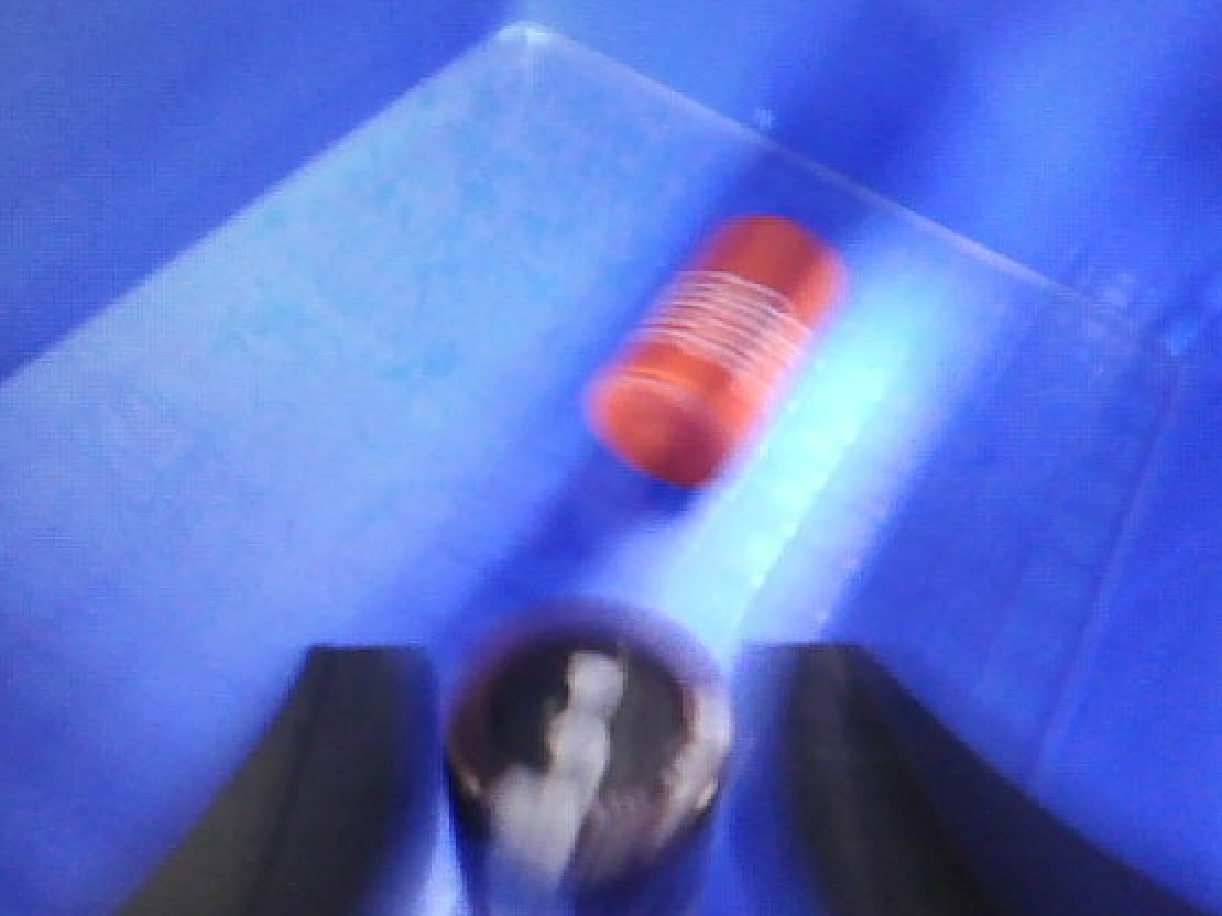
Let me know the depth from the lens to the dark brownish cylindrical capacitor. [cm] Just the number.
11.3
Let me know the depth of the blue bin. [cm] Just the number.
33.2
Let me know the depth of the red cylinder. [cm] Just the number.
31.5
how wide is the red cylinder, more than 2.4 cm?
Yes
